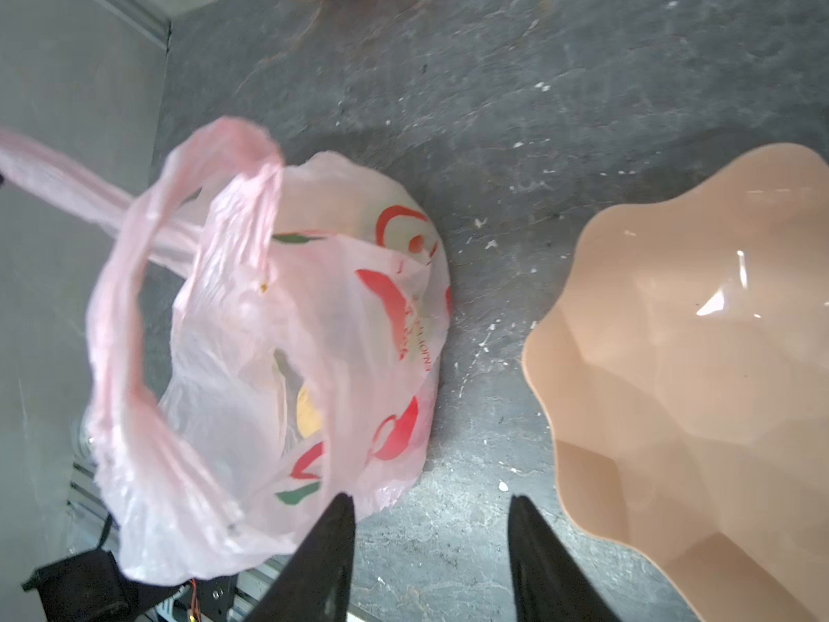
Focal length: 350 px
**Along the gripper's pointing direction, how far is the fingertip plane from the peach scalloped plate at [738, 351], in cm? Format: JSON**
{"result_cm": 14.7}

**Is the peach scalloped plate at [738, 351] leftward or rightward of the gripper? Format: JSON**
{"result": "right"}

